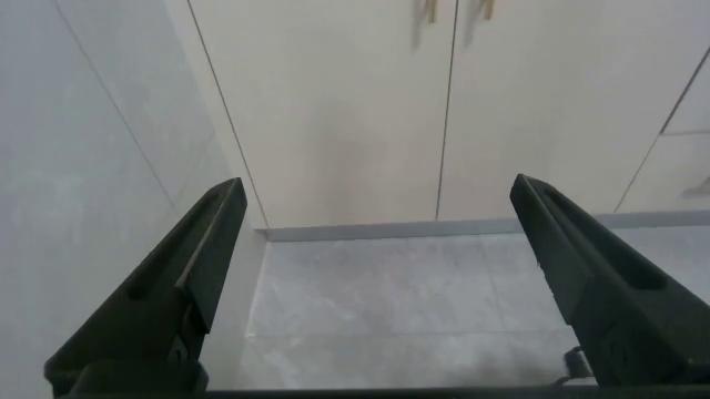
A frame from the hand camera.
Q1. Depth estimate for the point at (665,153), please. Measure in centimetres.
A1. roughly 72.8 centimetres

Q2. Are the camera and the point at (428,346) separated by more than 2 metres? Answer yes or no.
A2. no

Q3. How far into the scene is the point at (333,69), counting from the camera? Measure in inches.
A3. roughly 24.0 inches

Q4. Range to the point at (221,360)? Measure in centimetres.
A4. roughly 68.8 centimetres

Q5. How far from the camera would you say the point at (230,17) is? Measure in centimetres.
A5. roughly 55.3 centimetres

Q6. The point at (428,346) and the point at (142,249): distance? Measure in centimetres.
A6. roughly 57.4 centimetres

